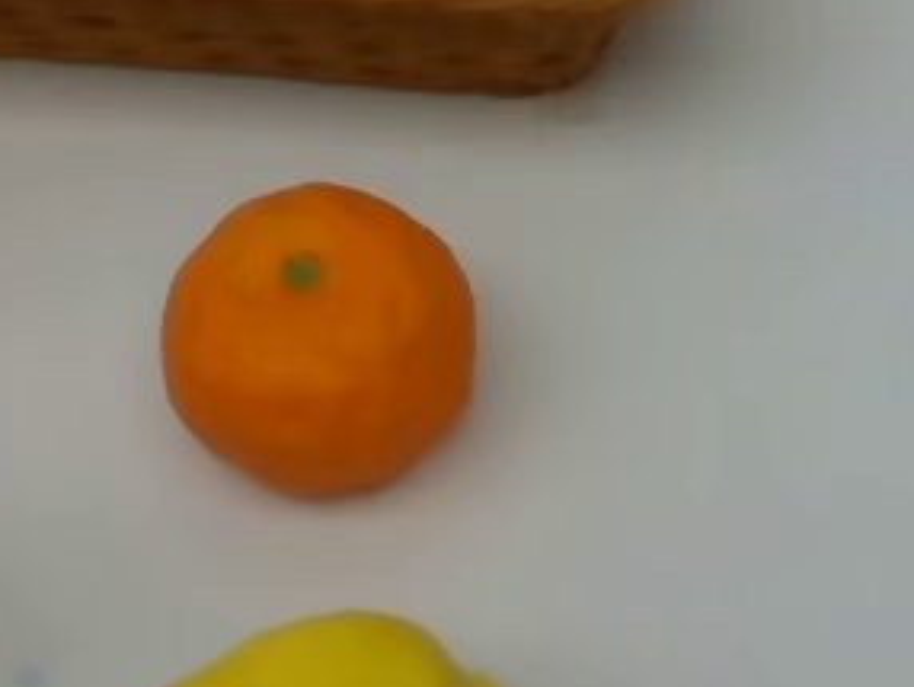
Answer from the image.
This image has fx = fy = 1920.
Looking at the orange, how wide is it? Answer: 7.2 cm
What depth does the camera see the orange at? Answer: 43.4 cm
